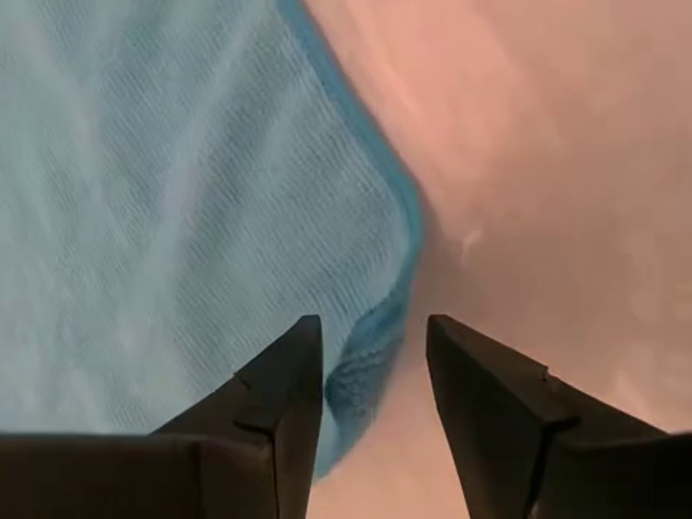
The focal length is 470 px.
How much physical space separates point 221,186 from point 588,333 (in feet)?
0.363

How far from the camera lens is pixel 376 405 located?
13.9 centimetres

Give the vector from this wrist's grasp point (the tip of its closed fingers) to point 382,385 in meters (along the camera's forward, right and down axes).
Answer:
(0.027, 0.003, 0.017)

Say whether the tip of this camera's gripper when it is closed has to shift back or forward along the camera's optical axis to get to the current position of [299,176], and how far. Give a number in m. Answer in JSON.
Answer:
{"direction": "forward", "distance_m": 0.024}

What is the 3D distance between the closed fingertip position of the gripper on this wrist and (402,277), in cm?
2.6

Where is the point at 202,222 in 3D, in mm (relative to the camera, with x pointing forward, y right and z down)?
(144, -45, -11)

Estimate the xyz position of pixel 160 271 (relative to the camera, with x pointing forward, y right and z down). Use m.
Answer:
(0.152, -0.061, 0.004)

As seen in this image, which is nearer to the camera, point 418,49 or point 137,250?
point 418,49

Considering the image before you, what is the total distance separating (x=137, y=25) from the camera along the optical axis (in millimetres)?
147

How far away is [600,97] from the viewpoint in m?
0.116

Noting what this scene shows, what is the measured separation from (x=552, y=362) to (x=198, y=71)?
13.2cm

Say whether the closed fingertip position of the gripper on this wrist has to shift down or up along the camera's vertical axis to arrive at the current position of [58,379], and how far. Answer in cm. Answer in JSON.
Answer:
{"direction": "down", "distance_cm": 2.6}

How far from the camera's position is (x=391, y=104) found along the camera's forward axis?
132 mm

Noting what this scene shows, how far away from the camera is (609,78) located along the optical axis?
4.53 inches

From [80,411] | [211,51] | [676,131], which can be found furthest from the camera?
[80,411]

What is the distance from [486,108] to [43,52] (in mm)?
150

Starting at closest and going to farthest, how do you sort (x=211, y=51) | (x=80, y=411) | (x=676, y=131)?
1. (x=676, y=131)
2. (x=211, y=51)
3. (x=80, y=411)

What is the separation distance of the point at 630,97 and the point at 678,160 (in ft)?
0.062

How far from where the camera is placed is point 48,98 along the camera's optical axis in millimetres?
160

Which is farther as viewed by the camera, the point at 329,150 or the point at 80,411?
the point at 80,411

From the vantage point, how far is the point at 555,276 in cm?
12.3

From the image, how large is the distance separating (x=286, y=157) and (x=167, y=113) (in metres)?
0.044

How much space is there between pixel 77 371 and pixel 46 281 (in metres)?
0.035

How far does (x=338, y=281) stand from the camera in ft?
0.437

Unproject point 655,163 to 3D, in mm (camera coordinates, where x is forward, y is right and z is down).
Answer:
(114, 75, -23)

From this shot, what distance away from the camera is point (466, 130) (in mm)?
126

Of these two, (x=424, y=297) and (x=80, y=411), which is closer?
(x=424, y=297)
